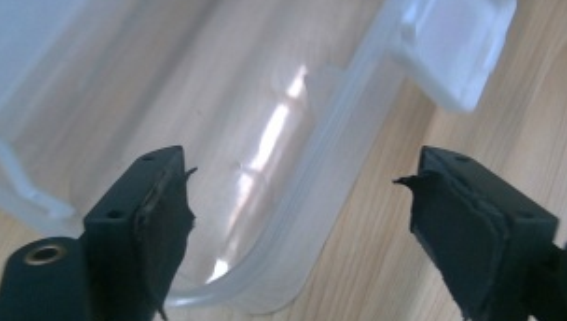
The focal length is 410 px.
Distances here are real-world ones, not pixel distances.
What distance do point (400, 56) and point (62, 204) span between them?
0.230 m

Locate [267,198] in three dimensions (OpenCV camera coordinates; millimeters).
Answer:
(-10, 23, 239)

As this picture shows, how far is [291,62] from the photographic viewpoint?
10.96 inches

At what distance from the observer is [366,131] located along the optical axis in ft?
0.806

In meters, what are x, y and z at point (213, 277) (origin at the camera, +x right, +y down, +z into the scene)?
(-0.040, 0.066, 0.224)

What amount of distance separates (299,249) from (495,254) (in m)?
0.153

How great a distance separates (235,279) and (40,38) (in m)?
0.274

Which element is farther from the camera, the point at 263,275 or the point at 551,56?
the point at 551,56

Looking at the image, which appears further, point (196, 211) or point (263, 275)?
point (196, 211)

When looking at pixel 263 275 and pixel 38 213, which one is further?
pixel 38 213

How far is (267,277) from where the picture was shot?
0.717ft

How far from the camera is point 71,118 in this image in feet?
0.971

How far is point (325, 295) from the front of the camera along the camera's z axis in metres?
0.209

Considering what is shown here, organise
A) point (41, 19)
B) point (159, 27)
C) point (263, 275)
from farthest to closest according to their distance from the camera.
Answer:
point (41, 19), point (159, 27), point (263, 275)

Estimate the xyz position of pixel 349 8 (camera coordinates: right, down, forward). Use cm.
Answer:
(4.6, -10.6, 28.9)

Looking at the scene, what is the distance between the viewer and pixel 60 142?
289 millimetres

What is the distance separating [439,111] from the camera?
0.794 ft

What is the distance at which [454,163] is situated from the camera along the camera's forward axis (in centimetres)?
9.6

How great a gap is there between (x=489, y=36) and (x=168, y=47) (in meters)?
0.218

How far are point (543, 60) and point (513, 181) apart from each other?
81mm

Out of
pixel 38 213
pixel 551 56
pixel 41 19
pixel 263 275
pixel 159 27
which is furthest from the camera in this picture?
pixel 41 19

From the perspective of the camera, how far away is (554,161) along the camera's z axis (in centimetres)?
21.7

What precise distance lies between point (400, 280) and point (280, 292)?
62 millimetres
